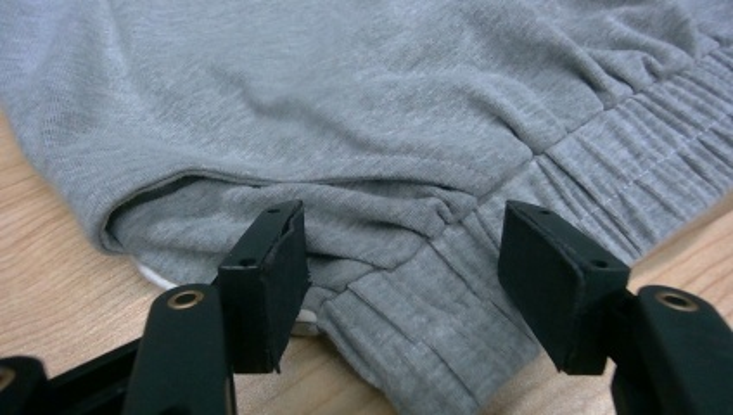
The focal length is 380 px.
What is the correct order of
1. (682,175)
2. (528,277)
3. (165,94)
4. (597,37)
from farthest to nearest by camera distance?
(597,37), (165,94), (682,175), (528,277)

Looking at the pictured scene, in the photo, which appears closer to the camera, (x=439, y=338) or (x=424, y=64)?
(x=439, y=338)

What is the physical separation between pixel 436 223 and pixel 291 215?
0.123ft

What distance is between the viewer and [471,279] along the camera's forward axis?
0.305 feet

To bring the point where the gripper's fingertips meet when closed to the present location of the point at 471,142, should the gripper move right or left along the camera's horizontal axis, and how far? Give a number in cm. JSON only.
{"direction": "right", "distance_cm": 2.1}

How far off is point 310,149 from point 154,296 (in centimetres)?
5.9

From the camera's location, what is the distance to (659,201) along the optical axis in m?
0.106

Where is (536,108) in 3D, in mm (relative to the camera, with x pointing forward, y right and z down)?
(124, 56, -33)

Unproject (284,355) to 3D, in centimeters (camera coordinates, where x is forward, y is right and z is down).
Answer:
(10.2, -2.3, 4.0)

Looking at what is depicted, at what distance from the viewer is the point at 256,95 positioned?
130 mm

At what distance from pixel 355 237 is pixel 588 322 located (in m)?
0.054

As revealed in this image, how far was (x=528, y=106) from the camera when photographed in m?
0.125

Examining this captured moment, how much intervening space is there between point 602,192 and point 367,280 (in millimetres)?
71

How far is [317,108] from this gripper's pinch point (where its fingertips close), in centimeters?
4.8

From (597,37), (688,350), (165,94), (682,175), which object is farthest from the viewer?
(597,37)

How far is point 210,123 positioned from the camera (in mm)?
127

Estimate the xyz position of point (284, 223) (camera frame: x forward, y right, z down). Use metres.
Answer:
(0.082, -0.018, 0.003)

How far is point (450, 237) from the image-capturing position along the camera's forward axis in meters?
0.097

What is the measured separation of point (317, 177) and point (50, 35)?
0.130 meters

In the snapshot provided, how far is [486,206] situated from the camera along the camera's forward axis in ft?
0.335

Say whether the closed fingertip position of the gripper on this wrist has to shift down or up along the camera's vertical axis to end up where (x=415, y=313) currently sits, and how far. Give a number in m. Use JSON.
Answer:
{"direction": "down", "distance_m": 0.018}

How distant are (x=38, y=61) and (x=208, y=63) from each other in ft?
0.187

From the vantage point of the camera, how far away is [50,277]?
0.112 meters

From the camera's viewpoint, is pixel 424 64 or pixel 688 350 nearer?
pixel 688 350

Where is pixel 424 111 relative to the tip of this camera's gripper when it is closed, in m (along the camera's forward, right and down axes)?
(0.010, 0.009, -0.039)

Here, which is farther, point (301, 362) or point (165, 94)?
point (165, 94)

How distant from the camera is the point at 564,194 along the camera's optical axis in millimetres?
106
